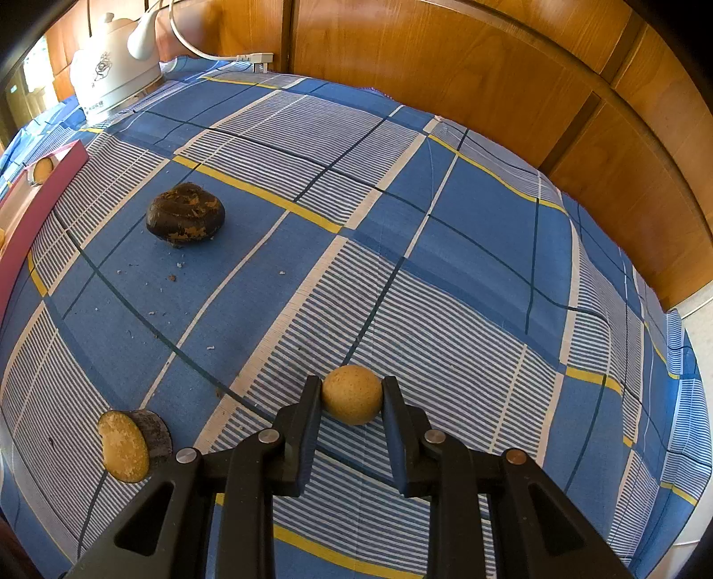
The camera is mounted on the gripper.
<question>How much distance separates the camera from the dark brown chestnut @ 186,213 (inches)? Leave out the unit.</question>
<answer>4.7</answer>
